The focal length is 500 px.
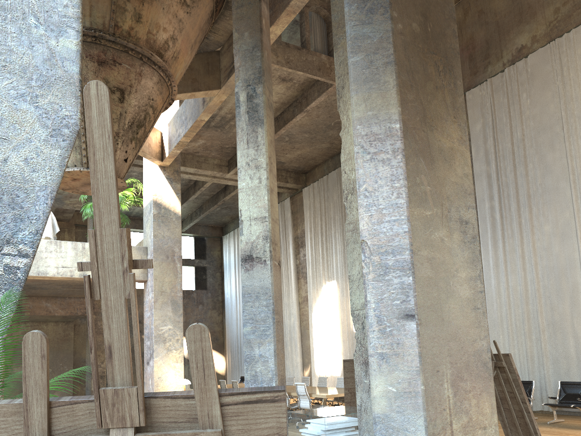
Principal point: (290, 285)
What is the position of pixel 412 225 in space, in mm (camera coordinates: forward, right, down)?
(4270, 1042, -517)

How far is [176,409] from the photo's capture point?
39.3 inches

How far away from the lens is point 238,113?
5.05 metres

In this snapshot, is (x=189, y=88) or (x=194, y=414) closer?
(x=194, y=414)

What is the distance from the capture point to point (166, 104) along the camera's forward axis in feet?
20.3

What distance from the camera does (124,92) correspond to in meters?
5.33

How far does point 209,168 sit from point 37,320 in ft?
36.8

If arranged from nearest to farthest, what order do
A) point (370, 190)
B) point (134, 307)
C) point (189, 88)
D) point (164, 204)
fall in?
1. point (134, 307)
2. point (370, 190)
3. point (189, 88)
4. point (164, 204)

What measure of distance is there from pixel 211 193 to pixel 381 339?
69.3 ft

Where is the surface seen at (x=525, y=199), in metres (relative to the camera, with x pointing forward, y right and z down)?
(12.30, 5.79, -2.12)

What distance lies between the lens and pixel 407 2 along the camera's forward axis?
467cm

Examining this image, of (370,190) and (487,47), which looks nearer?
(370,190)

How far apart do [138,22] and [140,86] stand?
0.62 meters

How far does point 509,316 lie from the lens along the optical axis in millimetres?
12459

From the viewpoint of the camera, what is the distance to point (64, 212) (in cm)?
2336

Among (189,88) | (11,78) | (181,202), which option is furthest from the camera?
(181,202)

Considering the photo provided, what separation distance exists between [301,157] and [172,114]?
31.0 ft

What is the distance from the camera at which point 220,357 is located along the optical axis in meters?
28.3

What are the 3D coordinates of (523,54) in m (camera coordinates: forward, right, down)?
(12.61, 5.89, -5.84)

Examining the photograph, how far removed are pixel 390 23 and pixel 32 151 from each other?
2421 millimetres

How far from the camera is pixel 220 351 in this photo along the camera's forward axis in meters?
28.4

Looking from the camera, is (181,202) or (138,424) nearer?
(138,424)

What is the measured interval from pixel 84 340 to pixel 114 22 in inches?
872
